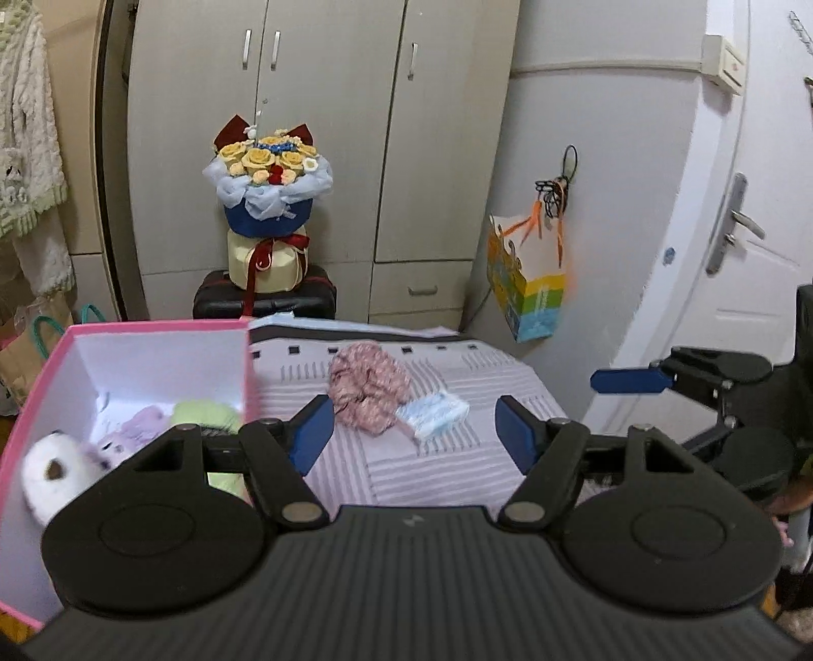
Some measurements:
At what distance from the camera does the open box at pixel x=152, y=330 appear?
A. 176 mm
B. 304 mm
B.
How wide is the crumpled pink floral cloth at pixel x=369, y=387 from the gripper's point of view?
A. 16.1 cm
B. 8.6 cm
B.
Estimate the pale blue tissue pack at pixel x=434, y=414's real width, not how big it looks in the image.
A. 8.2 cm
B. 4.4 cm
B.
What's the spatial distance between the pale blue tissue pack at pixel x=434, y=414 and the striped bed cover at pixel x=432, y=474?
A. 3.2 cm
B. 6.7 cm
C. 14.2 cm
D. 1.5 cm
B.
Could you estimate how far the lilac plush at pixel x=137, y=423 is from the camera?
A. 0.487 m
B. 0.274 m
B.
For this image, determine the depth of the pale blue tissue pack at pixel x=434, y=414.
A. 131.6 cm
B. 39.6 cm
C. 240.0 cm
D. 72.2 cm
B.
